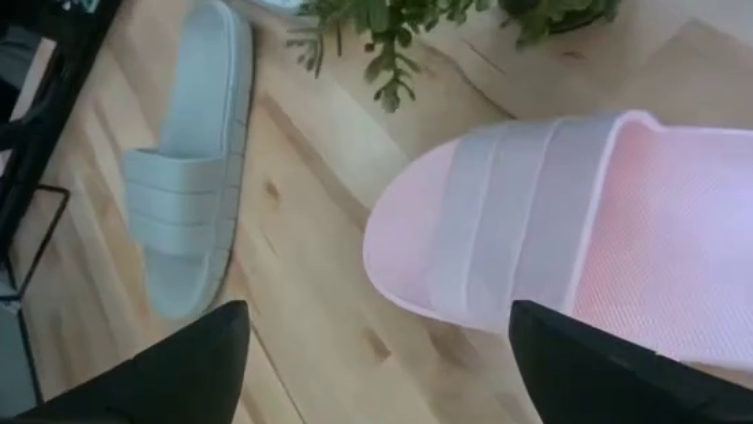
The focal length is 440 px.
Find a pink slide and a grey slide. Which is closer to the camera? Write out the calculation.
Pink slide: at (607, 217), depth: about 18.9 cm
Grey slide: at (183, 175), depth: about 32.0 cm
Comparison: 18.9 < 32.0
Closer to the camera: pink slide
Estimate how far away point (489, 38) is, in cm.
24.7
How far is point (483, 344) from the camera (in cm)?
23.4
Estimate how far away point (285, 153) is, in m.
0.34
